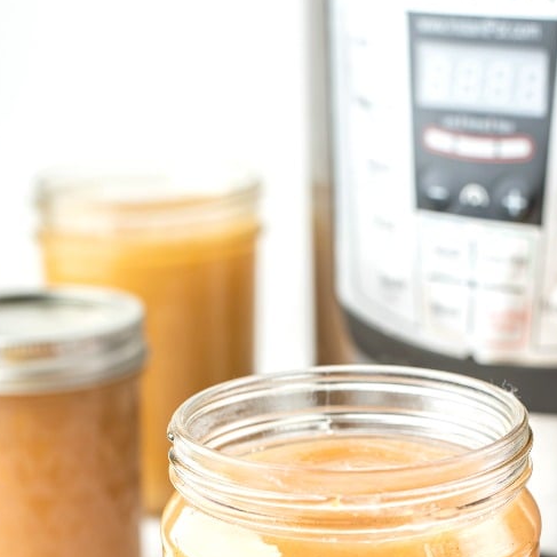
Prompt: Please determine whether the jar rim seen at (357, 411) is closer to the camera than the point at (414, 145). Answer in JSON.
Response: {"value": true}

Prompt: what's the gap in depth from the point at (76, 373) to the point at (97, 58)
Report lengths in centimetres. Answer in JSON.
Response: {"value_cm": 16.0}

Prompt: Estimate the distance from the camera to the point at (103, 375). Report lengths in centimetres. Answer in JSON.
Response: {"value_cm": 69.5}

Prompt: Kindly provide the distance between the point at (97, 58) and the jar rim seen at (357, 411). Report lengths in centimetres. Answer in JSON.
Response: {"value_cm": 34.2}

